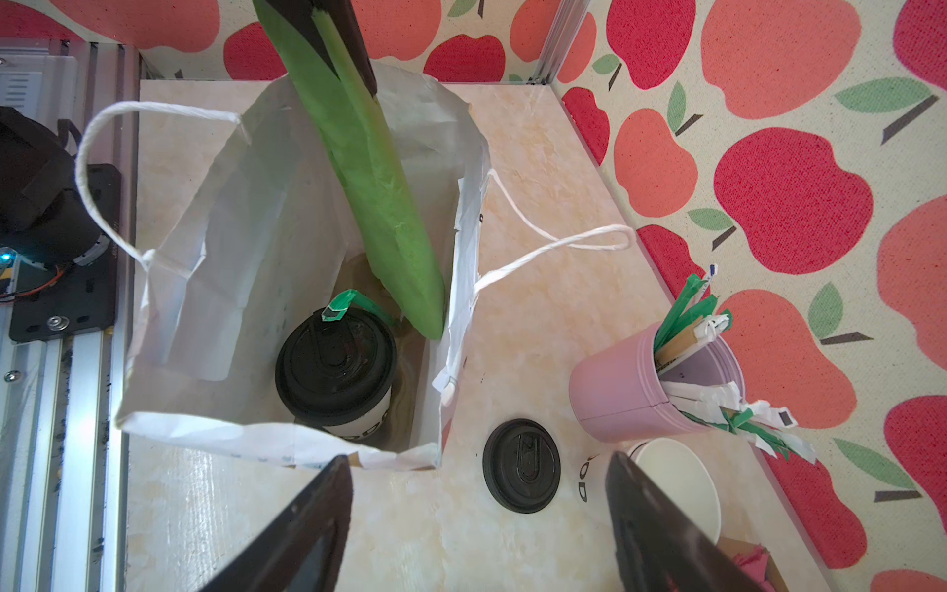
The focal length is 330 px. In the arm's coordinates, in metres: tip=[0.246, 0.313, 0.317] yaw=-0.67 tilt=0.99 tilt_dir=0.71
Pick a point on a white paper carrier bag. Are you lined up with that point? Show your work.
White paper carrier bag: at (245, 205)
Spot straight below the gripper: (445, 471)
Gap right in the image: about -0.111 m
Gap up in the image: about 0.119 m
Image right, in the arm's axes = (cos(yaw), sin(yaw)) = (cos(-0.67), sin(-0.67)) = (0.784, -0.621)
Image up, in the arm's axes = (-sin(yaw), cos(yaw)) = (0.621, 0.784)
Move = gap right * image right + gap up * image up = -0.111 * (0.784, -0.621) + 0.119 * (0.621, 0.784) = (-0.013, 0.162) m
New position = tip + move = (0.246, 0.313) + (-0.013, 0.162) = (0.233, 0.475) m
Length of the move = sqrt((-0.013)^2 + 0.162^2) = 0.163 m
Lined up (within 0.02 m)? 0.163 >= 0.02, so no
